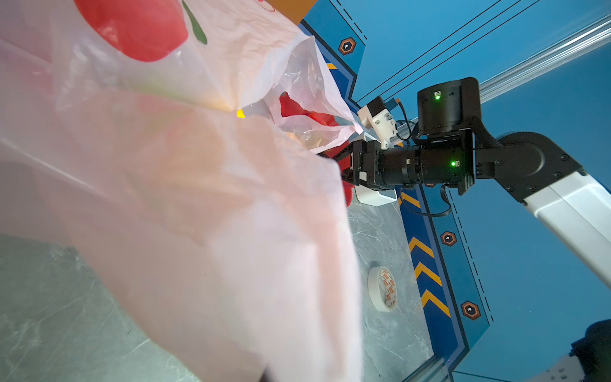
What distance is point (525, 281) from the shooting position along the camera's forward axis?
22.47 inches

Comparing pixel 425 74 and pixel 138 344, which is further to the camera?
pixel 425 74

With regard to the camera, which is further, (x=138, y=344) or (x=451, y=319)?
(x=451, y=319)

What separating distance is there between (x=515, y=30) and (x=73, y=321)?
97.8cm

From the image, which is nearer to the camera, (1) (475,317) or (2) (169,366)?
(2) (169,366)

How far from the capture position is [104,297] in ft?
0.653

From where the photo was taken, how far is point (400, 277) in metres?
0.620

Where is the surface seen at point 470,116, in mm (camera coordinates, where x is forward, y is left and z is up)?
(266, -215, 82)

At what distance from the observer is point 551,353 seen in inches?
20.31

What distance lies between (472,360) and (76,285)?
0.893 meters

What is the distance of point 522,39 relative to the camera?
1.907 ft

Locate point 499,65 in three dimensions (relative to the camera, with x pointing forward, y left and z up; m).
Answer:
(0.650, -0.614, 0.346)

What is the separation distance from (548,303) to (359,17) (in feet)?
2.652

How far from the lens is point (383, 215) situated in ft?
2.178

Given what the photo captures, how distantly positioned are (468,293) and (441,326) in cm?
12.8

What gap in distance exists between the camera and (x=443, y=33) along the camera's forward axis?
557 millimetres

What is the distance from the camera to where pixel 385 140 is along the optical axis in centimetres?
36.1
